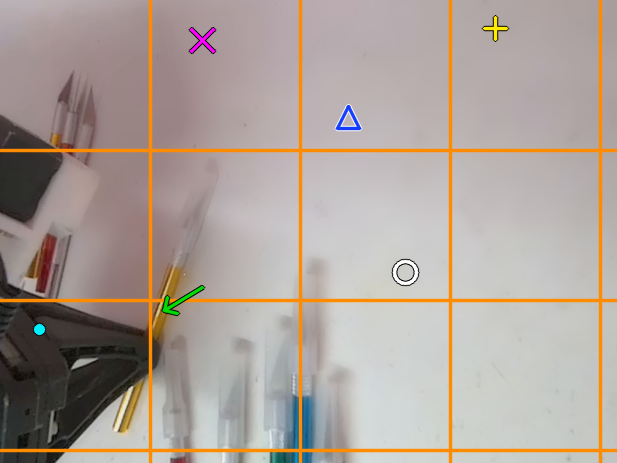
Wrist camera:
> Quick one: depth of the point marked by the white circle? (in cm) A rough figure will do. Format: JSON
{"value_cm": 26}
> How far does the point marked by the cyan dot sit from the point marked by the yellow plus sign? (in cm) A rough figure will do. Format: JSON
{"value_cm": 22}
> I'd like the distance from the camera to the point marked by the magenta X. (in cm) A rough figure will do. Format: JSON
{"value_cm": 34}
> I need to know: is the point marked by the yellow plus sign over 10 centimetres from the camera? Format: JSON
{"value": true}
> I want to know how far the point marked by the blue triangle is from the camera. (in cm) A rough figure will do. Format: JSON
{"value_cm": 28}
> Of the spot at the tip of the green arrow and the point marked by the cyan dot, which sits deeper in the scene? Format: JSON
{"value": "spot at the tip of the green arrow"}
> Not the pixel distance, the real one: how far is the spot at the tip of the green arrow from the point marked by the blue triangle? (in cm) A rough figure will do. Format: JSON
{"value_cm": 14}
